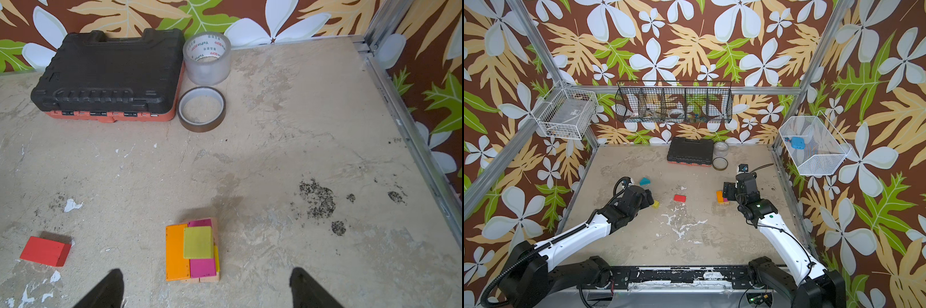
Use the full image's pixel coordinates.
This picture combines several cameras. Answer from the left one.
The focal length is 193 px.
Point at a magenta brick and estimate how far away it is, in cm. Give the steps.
Position in the image: (203, 267)
Opposite edges: (189, 269), (215, 267)
Span in pixels = √((215 − 189)² + (269 − 267)²) = 26 px
True span ≈ 2.9 cm
Depth = focal length × true span ÷ span in pixels = 193 × 2.9 ÷ 26 = 21.5 cm
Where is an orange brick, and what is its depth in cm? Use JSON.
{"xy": [176, 252], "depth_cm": 23.1}
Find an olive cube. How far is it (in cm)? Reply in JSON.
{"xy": [197, 242], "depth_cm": 20.4}
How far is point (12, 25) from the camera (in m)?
0.424
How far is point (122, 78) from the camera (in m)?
0.344
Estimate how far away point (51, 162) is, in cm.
35.7
